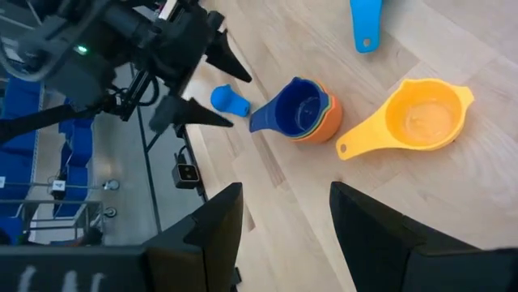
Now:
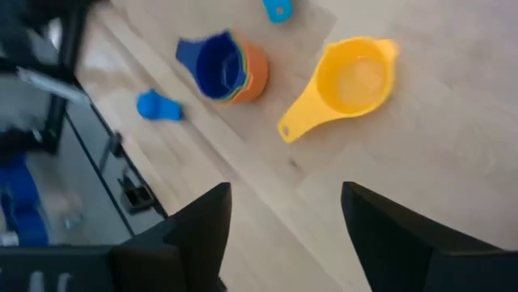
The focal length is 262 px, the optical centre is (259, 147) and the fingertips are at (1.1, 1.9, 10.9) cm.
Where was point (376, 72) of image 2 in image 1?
[447, 116]
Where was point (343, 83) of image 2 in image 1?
[411, 119]
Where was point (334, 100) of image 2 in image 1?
[399, 131]
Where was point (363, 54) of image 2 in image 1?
[438, 97]
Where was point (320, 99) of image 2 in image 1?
[384, 126]
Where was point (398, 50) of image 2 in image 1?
[473, 98]
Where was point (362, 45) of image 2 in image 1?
[438, 87]
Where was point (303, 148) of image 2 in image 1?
[354, 169]
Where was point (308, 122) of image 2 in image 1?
[367, 144]
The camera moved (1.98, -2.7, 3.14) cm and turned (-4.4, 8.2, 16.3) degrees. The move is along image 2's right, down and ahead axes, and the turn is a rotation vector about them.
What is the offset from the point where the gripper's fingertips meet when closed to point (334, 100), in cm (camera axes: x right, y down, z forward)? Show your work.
Match in image 1: (399, 131)
Lens distortion: small
Corrected for the turn = (399, 131) rotated by (4.4, -8.2, -16.3) degrees = (344, 81)
Disparity in y = 81 − 100 = -19 px
Pixels from centre = 81 − 147 = -66 px
Depth = (focal length × move down − pixels from centre × move ahead) / disparity = (262 × (-2.7) − (-66) × 3.14) / (-19) = (-707.4 − (-207.24)) / (-19) = -500.16 / (-19) = 26.3 cm
Right of the camera = (x − centre x) × depth / focal length = (334 − 259) × 26.3 / 262 = 7.5 cm
Down from the camera = (y − centre y) × depth / focal length = (100 − 147) × 26.3 / 262 = -4.7 cm
Offset = (right, down, depth) − fingertips = (7.5, -4.7, 26.3) − (1.1, 1.9, 10.9) = (6.4, -6.6, 15.4) cm
Between the fingers? no
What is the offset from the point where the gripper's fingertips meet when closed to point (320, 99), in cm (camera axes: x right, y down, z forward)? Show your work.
Match in image 1: (384, 126)
Lens distortion: small
Corrected for the turn = (384, 126) rotated by (4.4, -8.2, -16.3) degrees = (329, 80)
Disparity in y = 80 − 99 = -19 px
Pixels from centre = 80 − 147 = -67 px
Depth = (focal length × move down − pixels from centre × move ahead) / disparity = (262 × (-2.7) − (-67) × 3.14) / (-19) = (-707.4 − (-210.38)) / (-19) = -497.02 / (-19) = 26.2 cm
Right of the camera = (x − centre x) × depth / focal length = (320 − 259) × 26.2 / 262 = 6.1 cm
Down from the camera = (y − centre y) × depth / focal length = (99 − 147) × 26.2 / 262 = -4.8 cm
Offset = (right, down, depth) − fingertips = (6.1, -4.8, 26.2) − (1.1, 1.9, 10.9) = (5.0, -6.7, 15.3) cm
Between the fingers? no
